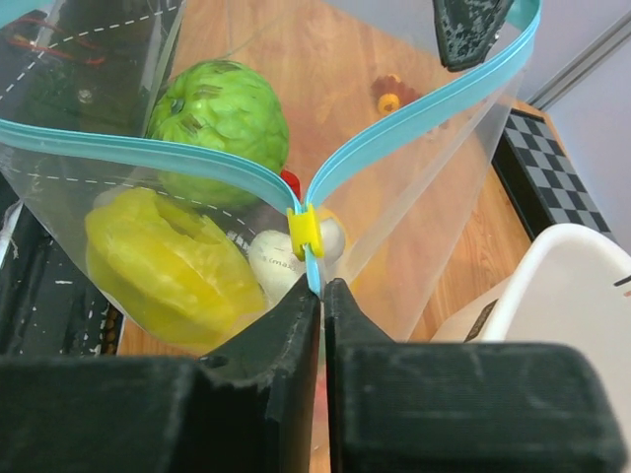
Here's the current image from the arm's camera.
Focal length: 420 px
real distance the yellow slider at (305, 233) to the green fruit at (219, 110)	90 mm
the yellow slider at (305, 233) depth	119 mm
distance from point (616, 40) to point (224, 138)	859 mm
